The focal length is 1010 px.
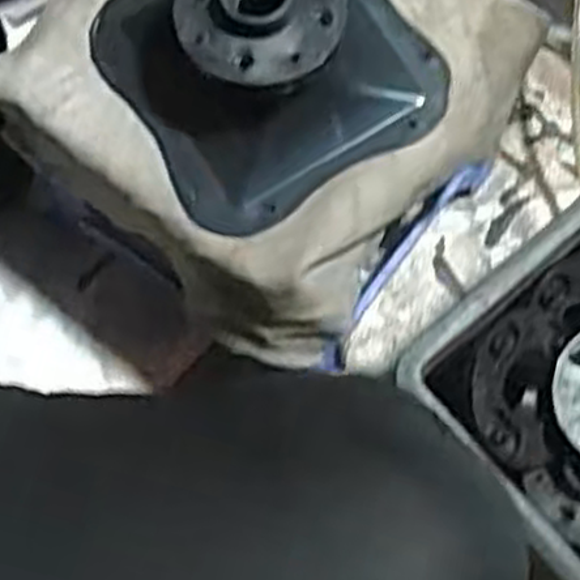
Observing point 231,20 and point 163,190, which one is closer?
point 231,20

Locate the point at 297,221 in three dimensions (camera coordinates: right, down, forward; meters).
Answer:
(0.005, -0.041, 0.609)

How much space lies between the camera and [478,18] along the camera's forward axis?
63.5 centimetres

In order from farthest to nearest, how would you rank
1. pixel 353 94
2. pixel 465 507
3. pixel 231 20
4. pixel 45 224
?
pixel 45 224
pixel 353 94
pixel 231 20
pixel 465 507

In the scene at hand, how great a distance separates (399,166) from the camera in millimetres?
616

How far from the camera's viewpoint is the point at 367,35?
2.058 feet

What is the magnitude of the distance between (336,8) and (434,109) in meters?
0.098

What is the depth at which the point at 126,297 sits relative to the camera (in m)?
0.882

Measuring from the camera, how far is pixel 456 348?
23.87 inches

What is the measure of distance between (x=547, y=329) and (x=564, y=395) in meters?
0.046

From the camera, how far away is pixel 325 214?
610mm

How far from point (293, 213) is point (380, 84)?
0.098 metres

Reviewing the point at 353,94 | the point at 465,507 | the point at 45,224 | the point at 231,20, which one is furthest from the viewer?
the point at 45,224

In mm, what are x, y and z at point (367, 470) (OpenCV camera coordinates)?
(32, 75, 420)

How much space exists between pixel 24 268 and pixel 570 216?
492mm

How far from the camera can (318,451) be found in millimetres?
432

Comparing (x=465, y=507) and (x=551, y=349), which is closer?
(x=465, y=507)

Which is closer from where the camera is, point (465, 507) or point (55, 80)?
point (465, 507)

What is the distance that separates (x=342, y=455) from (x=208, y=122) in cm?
27.4

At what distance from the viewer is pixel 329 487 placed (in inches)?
16.52

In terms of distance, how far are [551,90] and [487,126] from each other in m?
0.260

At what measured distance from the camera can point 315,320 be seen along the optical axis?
651 mm

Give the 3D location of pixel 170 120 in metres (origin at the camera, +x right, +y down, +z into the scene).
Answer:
(-0.073, -0.104, 0.628)
